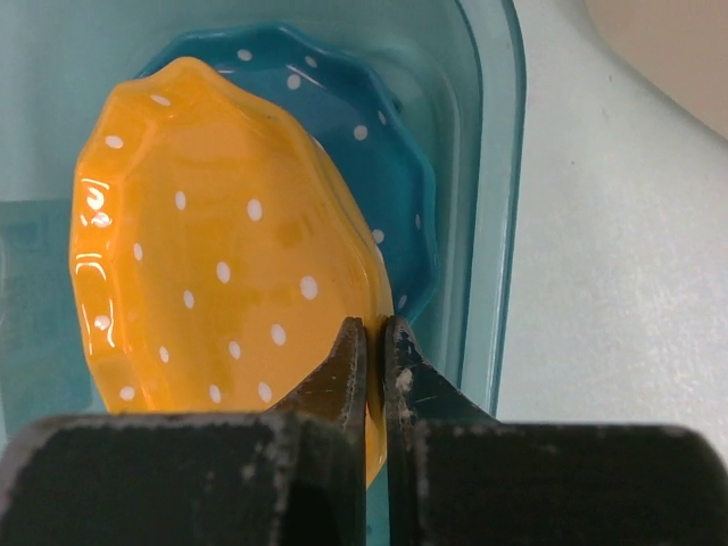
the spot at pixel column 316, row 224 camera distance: 154mm
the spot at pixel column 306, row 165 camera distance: 148mm
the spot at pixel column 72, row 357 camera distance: 284mm
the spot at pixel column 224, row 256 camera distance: 185mm
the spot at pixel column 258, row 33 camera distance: 229mm
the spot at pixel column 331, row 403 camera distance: 84mm
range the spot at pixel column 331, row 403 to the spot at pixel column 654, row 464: 58mm
